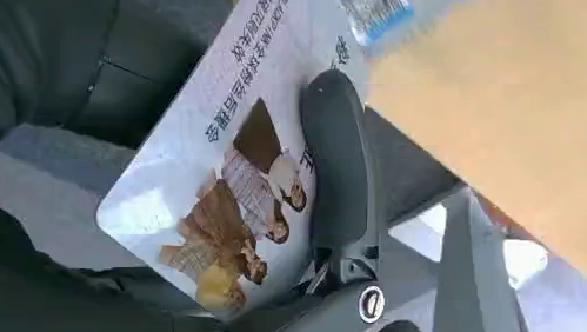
How much further away from here is pixel (95, 191) than pixel (362, 35)?
Answer:
1.10m
How much further away from here is pixel (388, 241) than pixel (35, 217)?
Answer:
0.27m
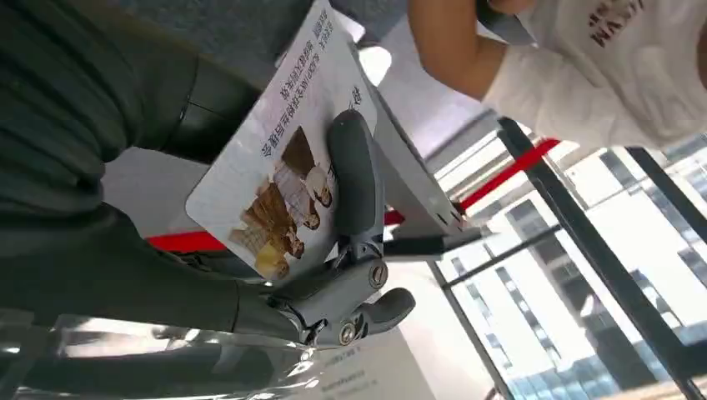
How much further away from here is pixel (273, 52) than pixel (458, 245)?
Answer:
0.43m
